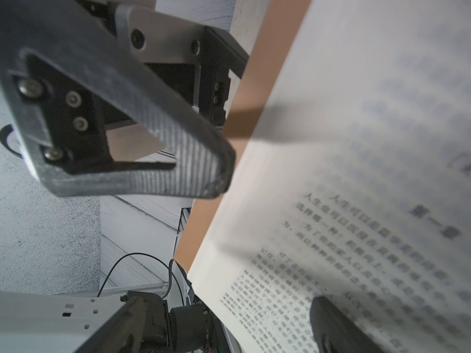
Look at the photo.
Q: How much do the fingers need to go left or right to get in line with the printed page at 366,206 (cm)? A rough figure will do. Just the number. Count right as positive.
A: 5
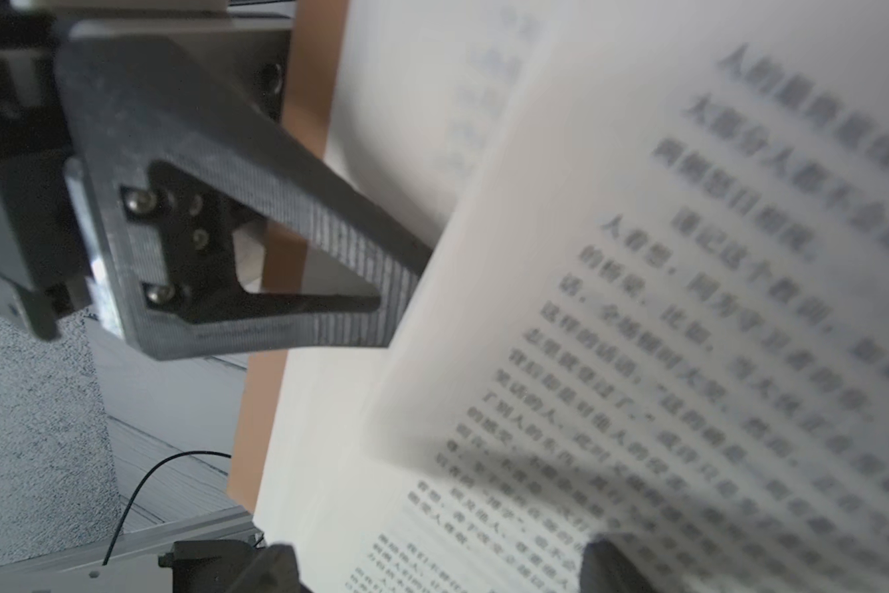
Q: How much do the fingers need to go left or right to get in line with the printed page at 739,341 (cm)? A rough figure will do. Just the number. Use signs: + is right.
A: 5
